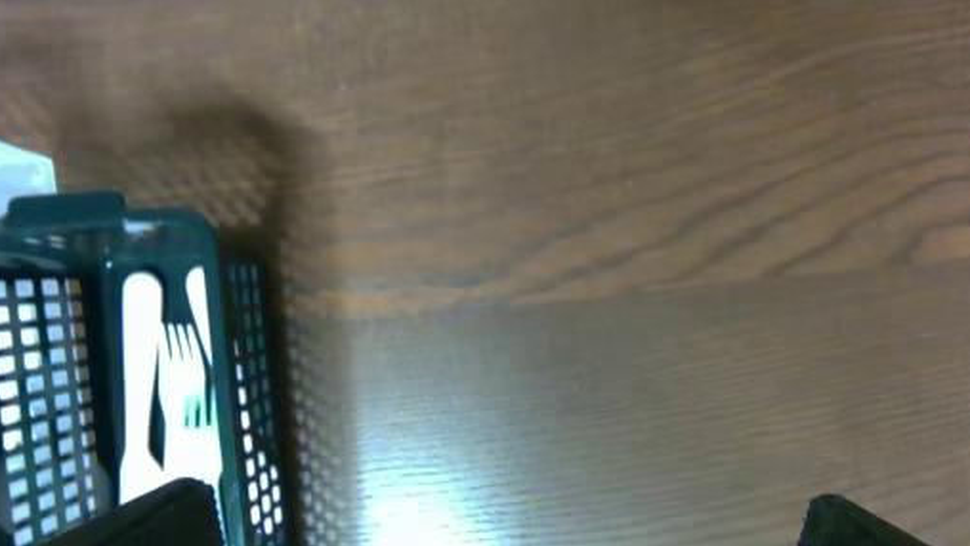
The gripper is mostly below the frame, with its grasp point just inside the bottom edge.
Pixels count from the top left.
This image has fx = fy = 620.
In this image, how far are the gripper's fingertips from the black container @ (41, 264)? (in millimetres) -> About 334 millimetres
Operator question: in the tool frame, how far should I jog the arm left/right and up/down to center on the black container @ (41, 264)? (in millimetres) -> Left 242 millimetres, down 41 millimetres
